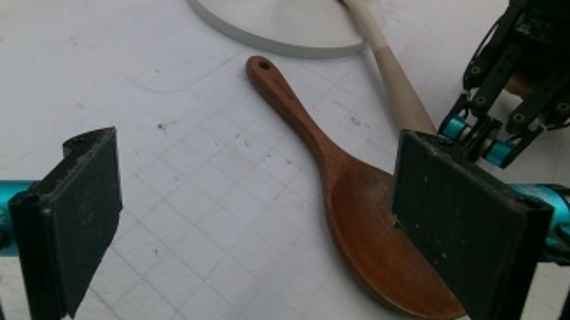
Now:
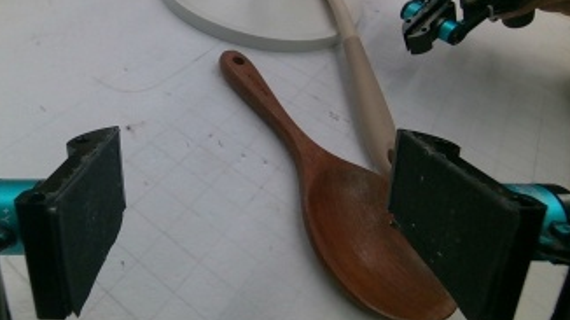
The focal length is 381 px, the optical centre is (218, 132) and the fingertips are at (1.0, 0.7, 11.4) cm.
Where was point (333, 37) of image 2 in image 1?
[356, 45]
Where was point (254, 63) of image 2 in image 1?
[279, 69]
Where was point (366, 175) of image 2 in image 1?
[386, 179]
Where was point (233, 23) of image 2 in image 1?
[259, 30]
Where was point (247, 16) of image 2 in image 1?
[272, 23]
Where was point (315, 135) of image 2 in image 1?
[338, 139]
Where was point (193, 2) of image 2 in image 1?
[220, 8]
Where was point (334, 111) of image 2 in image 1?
[356, 116]
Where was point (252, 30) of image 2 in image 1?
[277, 37]
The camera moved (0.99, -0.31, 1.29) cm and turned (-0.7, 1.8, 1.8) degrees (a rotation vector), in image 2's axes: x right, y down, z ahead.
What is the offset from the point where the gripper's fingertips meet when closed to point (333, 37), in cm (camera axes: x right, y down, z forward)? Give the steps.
In image 1: (356, 45)
Lens distortion: small
With the camera's turn undone = (356, 45) rotated by (0.7, -1.8, -1.8) degrees = (340, 37)
Disparity in x = 340 − 333 = 7 px, too small to triangulate
Depth by eye ≈ 33.4 cm
Right of the camera = (x − centre x) × depth / focal length = (333 − 218) × 33.4 / 381 = 10.1 cm
Down from the camera = (y − centre y) × depth / focal length = (37 − 132) × 33.4 / 381 = -8.3 cm
Offset = (right, down, depth) − fingertips = (10.1, -8.3, 33.4) − (1.0, 0.7, 11.4) = (9.1, -9.0, 22.0) cm
Would closing now pinch that exact spot? no
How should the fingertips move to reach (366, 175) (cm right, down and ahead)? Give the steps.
In image 1: (386, 179)
Lens distortion: small
With the camera's turn undone = (386, 179) rotated by (0.7, -1.8, -1.8) degrees = (373, 169)
Disparity in x = 373 − 366 = 7 px, too small to triangulate
Depth by eye ≈ 22.3 cm
Right of the camera = (x − centre x) × depth / focal length = (366 − 218) × 22.3 / 381 = 8.7 cm
Down from the camera = (y − centre y) × depth / focal length = (175 − 132) × 22.3 / 381 = 2.5 cm
Offset = (right, down, depth) − fingertips = (8.7, 2.5, 22.3) − (1.0, 0.7, 11.4) = (7.7, 1.8, 10.9) cm
Would closing now pinch that exact spot? no
